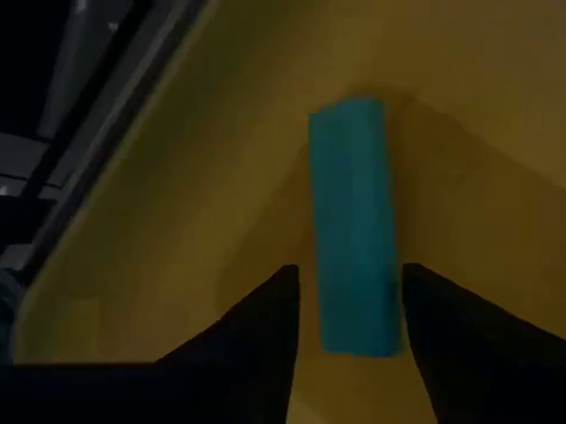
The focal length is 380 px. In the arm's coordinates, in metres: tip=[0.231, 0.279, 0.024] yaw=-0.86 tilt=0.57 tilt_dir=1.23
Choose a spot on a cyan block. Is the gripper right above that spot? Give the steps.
Cyan block: at (353, 224)
Spot straight below the gripper: (355, 281)
Error right in the image ≈ -0.001 m
Error up in the image ≈ 0.016 m
Image right, in the arm's axes = (cos(yaw), sin(yaw)) = (cos(-0.86), sin(-0.86)) = (0.652, -0.758)
Image up, in the arm's axes = (-sin(yaw), cos(yaw)) = (0.758, 0.652)
Move = error right * image right + error up * image up = -0.001 * (0.652, -0.758) + 0.016 * (0.758, 0.652) = (0.011, 0.011) m
Goal = tip + move = (0.231, 0.279) + (0.011, 0.011) = (0.242, 0.290) m
Length of the move = sqrt(0.011^2 + 0.011^2) = 0.016 m
Lined up (within 0.02 m)? 0.016 < 0.02, so yes
